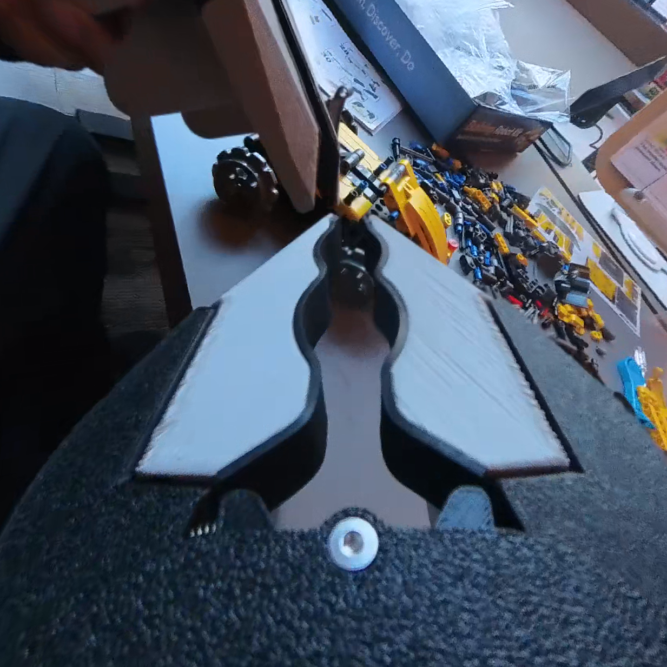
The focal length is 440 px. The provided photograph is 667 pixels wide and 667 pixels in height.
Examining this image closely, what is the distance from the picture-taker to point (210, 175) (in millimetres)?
249

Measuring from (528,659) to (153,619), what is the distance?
38 mm

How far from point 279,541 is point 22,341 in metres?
0.338

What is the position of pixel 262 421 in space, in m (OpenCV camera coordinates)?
(-0.011, 0.013, 0.074)

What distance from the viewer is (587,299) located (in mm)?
425

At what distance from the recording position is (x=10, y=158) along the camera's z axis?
12.26 inches

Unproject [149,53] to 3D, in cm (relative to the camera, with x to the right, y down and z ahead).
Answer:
(-5.7, -8.7, 12.5)

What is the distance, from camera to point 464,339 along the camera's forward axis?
0.087 metres

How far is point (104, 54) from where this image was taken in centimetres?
15.0

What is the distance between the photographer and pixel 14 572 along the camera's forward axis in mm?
60

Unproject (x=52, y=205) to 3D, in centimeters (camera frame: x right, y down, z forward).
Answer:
(-21.3, -10.1, 33.3)

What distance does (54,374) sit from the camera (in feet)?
1.252

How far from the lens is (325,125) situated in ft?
0.540

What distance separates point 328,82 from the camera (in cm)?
37.1

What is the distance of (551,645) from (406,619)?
0.015m
